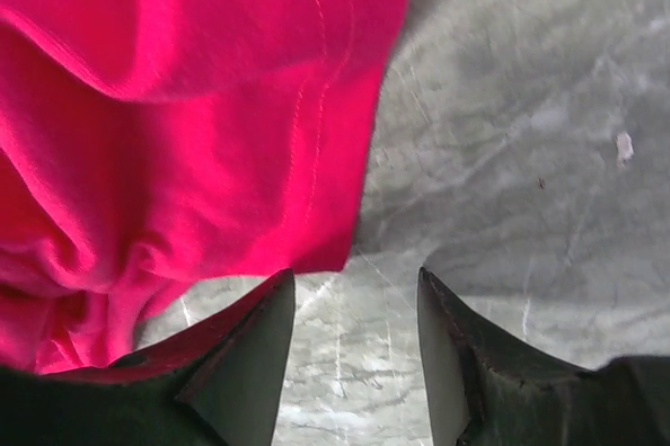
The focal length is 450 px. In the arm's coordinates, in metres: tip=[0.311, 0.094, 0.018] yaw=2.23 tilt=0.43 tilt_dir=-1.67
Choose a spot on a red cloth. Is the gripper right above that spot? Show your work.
Red cloth: at (188, 97)
Going straight down, the gripper lands at: (361, 266)
Gap right in the picture ≈ -0.018 m
Gap up in the picture ≈ 0.071 m
Picture right, in the arm's axes = (cos(yaw), sin(yaw)) = (cos(2.23), sin(2.23)) = (-0.612, 0.790)
Picture up, in the arm's axes = (-sin(yaw), cos(yaw)) = (-0.790, -0.612)
Move = gap right × picture right + gap up × picture up = -0.018 × (-0.612, 0.790) + 0.071 × (-0.790, -0.612) = (-0.045, -0.058) m
Target = tip + move = (0.311, 0.094) + (-0.045, -0.058) = (0.266, 0.036) m
Length of the move = √((-0.045)² + (-0.058)²) = 0.073 m
Lined up (within 0.02 m)? 0.073 ≥ 0.02, so no
